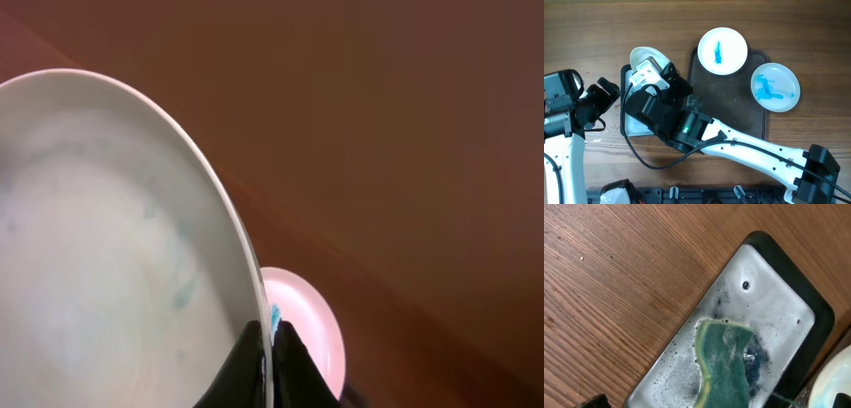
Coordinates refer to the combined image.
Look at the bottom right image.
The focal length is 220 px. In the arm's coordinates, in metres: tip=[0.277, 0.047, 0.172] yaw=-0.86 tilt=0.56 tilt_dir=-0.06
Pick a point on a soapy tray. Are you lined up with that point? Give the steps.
Soapy tray: at (674, 388)
Spot straight below the gripper: (659, 345)
Gap right in the image ≈ 0.017 m
Gap up in the image ≈ -0.054 m
Image right, in the arm's axes = (cos(yaw), sin(yaw)) = (cos(-0.86), sin(-0.86)) = (0.652, -0.758)
Image up, in the arm's axes = (-sin(yaw), cos(yaw)) = (0.758, 0.652)
Move = gap right × image right + gap up × image up = 0.017 × (0.652, -0.758) + (-0.054) × (0.758, 0.652) = (-0.030, -0.048) m
New position = tip + move = (0.277, 0.047) + (-0.030, -0.048) = (0.247, -0.001) m
Distance to move = √((-0.030)² + (-0.048)²) = 0.057 m
Lined up (within 0.02 m)? 0.057 ≥ 0.02, so no
